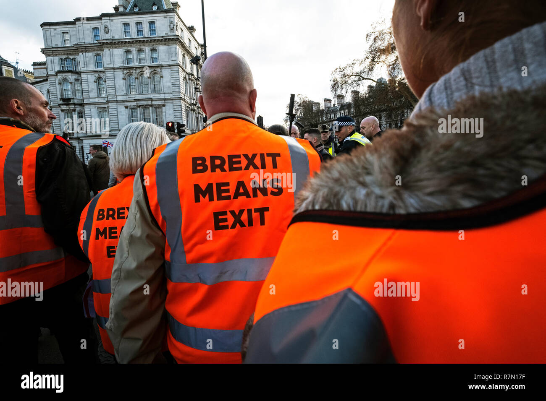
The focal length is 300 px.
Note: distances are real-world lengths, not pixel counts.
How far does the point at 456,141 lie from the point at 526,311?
0.29m

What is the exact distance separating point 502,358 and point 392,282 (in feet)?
0.75

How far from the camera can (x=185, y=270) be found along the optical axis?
1.64m

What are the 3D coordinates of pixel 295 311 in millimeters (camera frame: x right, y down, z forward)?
(40, 194, 518)

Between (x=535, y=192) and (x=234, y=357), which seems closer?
(x=535, y=192)

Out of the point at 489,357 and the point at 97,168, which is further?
the point at 97,168

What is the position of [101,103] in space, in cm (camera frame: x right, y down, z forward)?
(-2565, -1450, 4419)

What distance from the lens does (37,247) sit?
94.5 inches

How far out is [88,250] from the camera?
234 cm

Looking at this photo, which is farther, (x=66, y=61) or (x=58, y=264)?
(x=66, y=61)

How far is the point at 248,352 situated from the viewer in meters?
0.63

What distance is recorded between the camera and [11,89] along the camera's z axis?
2.66 m

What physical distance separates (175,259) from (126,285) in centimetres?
31

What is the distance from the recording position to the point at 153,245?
5.50 feet

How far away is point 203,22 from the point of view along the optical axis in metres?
13.2

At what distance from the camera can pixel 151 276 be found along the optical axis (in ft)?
5.56

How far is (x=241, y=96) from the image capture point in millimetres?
1937

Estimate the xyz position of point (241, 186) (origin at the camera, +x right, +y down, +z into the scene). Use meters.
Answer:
(-0.18, -0.08, 1.69)

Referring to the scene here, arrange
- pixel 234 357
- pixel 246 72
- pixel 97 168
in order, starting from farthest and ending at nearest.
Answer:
1. pixel 97 168
2. pixel 246 72
3. pixel 234 357

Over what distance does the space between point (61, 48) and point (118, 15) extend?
10.3m

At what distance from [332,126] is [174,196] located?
281 inches

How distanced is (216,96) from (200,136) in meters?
0.35

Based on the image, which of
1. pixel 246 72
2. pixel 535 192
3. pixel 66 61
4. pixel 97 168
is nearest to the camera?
pixel 535 192
